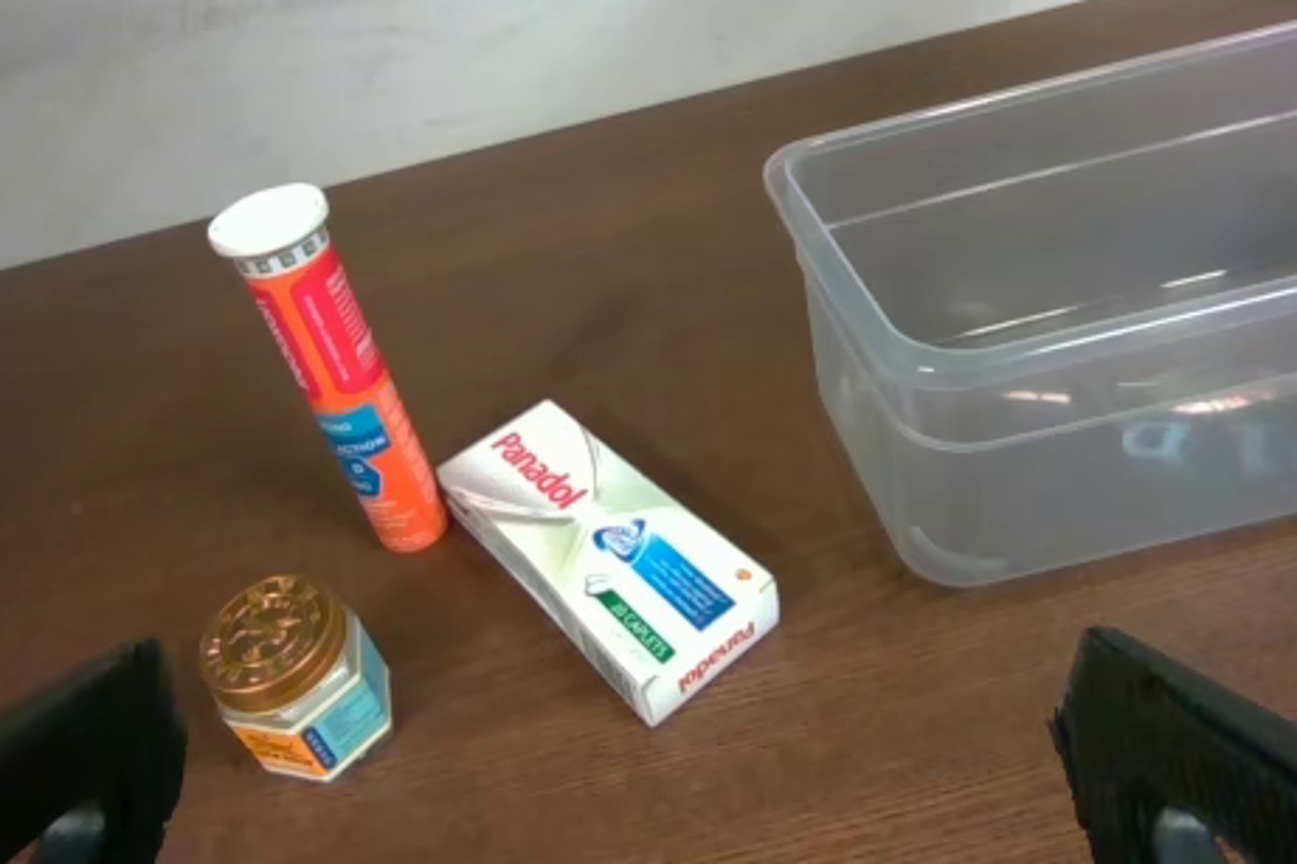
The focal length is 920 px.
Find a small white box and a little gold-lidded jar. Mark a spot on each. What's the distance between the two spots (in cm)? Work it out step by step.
Small white box: pixel (656, 595), depth ≈ 26.7 cm
Little gold-lidded jar: pixel (294, 665), depth ≈ 24.3 cm
Offset in the image plane ≈ 9.8 cm
Depth offset = 26.7 - 24.3 = 2.4 cm
Distance = √(offset in the image plane² + depth offset²) = √(9.8² + 2.4²) = 10.1 cm
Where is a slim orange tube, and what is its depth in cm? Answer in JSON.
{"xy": [268, 232], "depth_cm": 25.5}
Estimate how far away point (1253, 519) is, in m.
0.27
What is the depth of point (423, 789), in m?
0.26
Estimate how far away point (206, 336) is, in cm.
47.8
